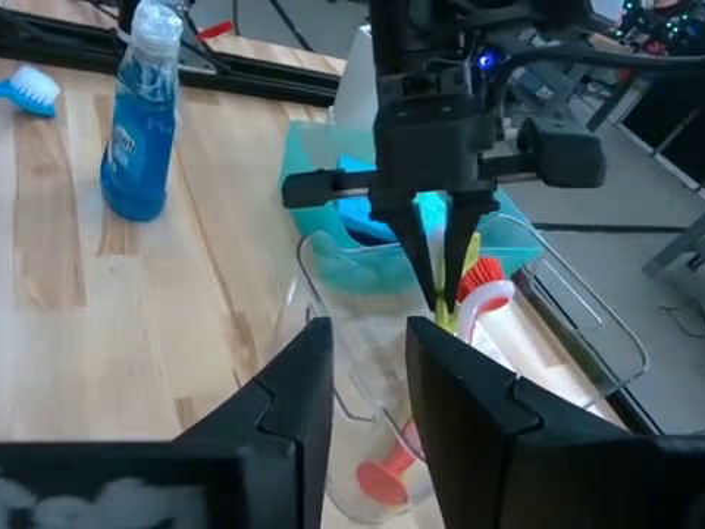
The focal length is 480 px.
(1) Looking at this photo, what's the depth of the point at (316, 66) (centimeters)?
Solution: It's about 78.0 cm away.
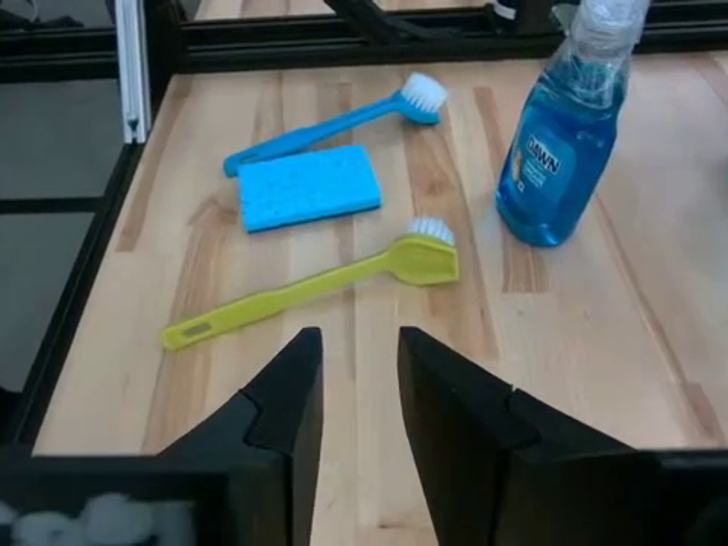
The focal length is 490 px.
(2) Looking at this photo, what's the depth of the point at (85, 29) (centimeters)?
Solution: It's about 52.2 cm away.
